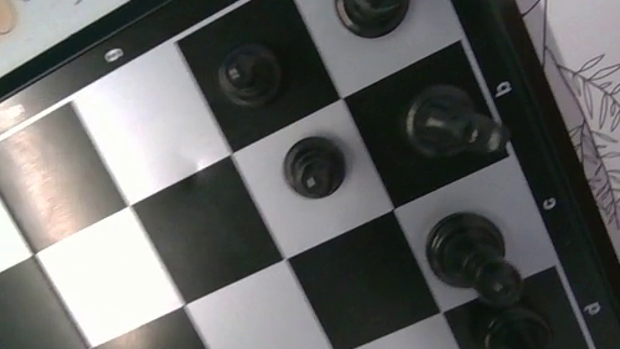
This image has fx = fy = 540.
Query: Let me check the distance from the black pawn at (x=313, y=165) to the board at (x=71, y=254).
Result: approx. 7.4 centimetres
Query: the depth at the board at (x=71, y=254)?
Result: approx. 15.1 centimetres
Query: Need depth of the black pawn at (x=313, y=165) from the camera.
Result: approx. 12.7 centimetres
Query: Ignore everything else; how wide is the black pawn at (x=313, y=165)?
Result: approx. 1.5 centimetres
